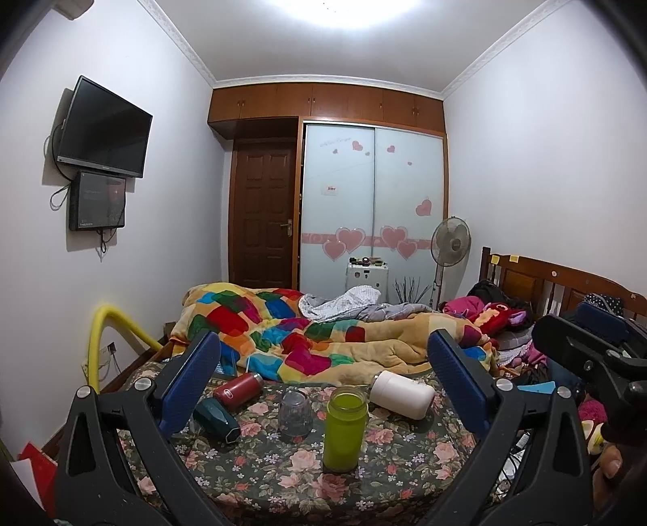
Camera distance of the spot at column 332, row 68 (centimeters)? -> 191.6 centimeters.
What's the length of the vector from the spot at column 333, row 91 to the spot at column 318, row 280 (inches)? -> 78.0 inches.
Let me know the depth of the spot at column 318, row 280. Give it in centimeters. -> 248.1 centimeters.
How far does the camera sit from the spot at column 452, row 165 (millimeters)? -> 2203 millimeters.
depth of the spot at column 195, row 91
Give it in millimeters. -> 1740 millimeters.
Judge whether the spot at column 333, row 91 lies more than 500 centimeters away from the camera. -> No.
